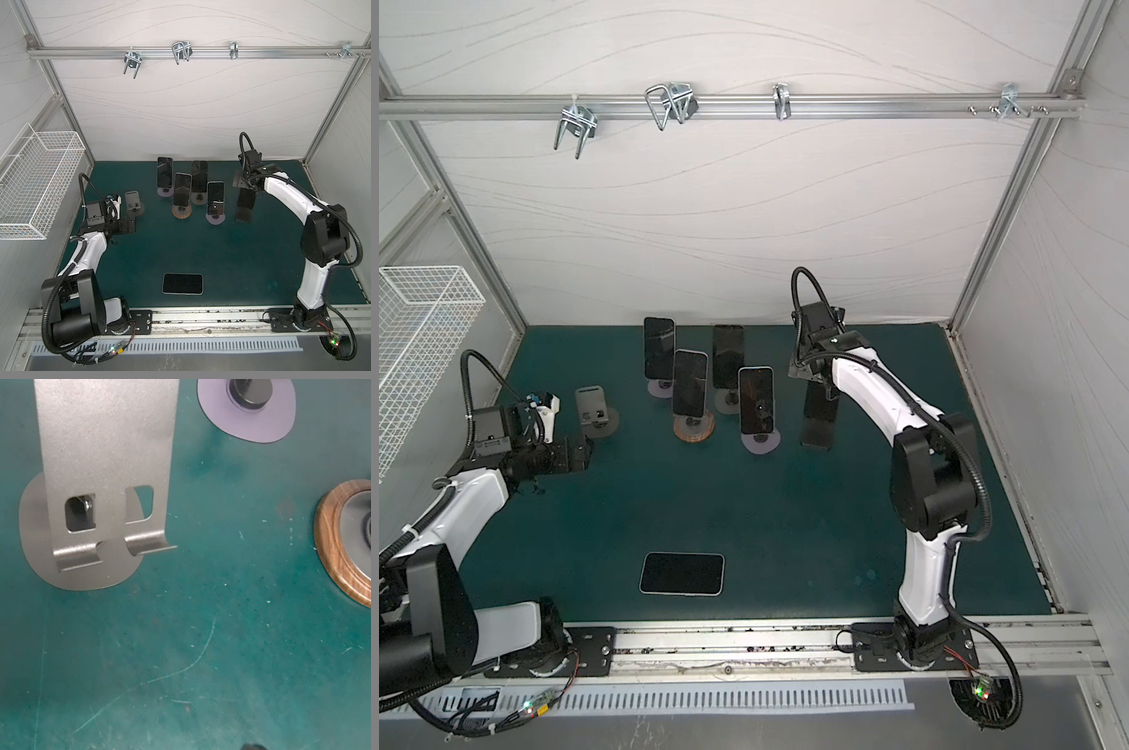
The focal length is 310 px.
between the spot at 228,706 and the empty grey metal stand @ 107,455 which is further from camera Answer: Farther: the spot at 228,706
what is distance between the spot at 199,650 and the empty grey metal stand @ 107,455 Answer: Around 12.6 cm.
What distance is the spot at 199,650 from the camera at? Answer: The depth is 20.4 cm.
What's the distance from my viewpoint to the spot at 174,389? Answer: Roughly 13.6 cm.
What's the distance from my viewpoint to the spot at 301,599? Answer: I'd say 24.7 cm.
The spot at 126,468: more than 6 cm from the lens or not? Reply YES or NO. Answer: YES.
